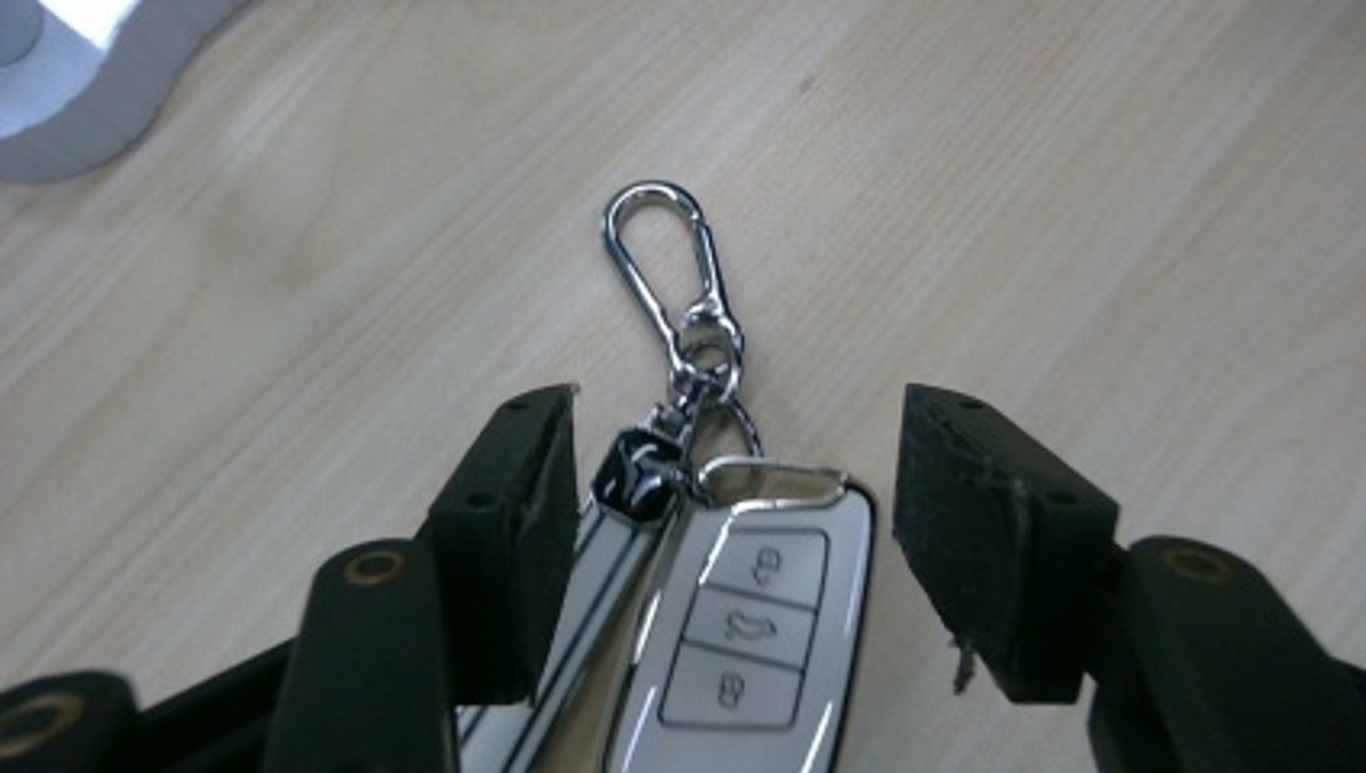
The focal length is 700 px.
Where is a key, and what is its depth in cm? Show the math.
Pixel: (732, 642)
Edge pixels: (646, 604), (853, 649)
Apparent size = √((853 − 646)² + (649 − 604)²) = 212 px
Physical size ≈ 3.7 cm
Depth = focal length × physical size ÷ apparent size = 700 × 3.7 ÷ 212 = 12.2 cm
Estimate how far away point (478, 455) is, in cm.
8.2
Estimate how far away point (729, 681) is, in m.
0.12
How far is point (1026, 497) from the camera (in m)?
0.07
